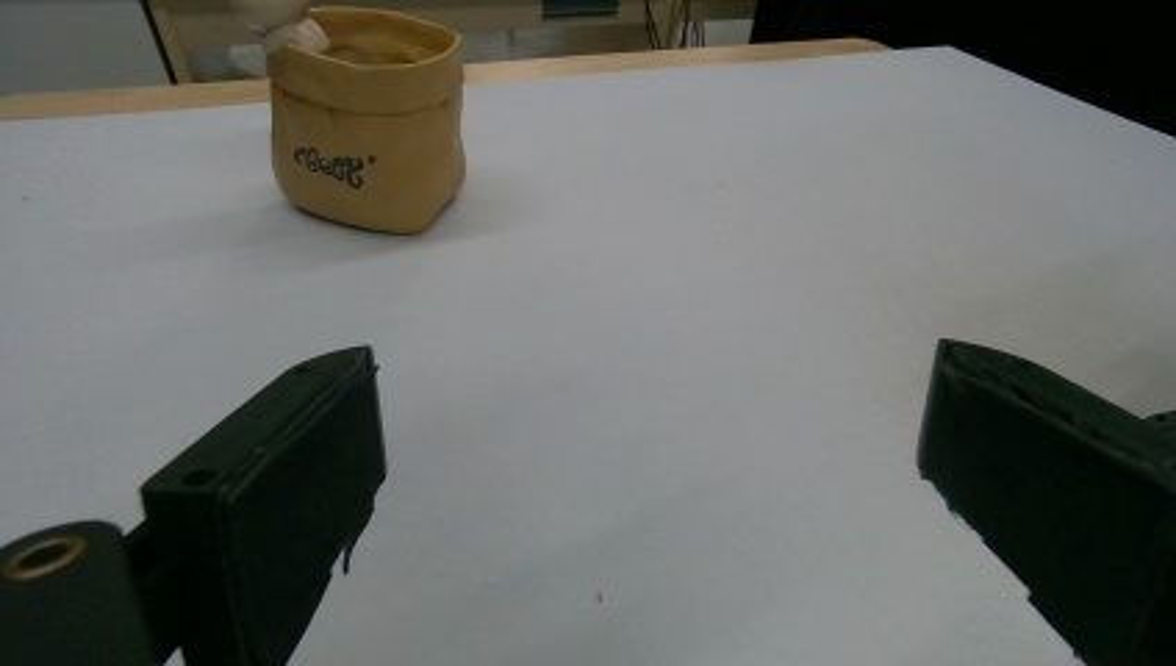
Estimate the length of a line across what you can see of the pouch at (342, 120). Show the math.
Physical size ≈ 7.6 cm
Edge pixels: (273, 120), (459, 120)
Size in pixels = 459 − 273 = 186 px
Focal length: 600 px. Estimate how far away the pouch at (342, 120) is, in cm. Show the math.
Depth = focal length × physical size / size in pixels = 600 × 7.6 / 186 = 24.5 cm
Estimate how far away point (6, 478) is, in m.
0.173
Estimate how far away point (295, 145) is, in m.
0.254
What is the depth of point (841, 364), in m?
0.245
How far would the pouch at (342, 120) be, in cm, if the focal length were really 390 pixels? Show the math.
Depth = focal length × physical size / size in pixels = 390 × 7.6 / 186 = 15.9 cm
